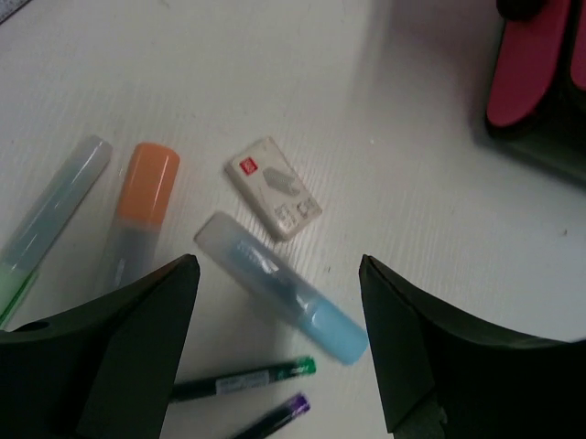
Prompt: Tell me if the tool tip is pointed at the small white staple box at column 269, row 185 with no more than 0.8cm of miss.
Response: no

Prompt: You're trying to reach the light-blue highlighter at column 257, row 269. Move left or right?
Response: left

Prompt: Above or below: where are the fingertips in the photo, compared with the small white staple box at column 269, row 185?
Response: below

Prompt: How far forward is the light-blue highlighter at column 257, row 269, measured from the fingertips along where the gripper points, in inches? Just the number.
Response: 1.0

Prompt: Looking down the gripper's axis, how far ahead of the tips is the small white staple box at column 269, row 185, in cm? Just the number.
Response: 6.5

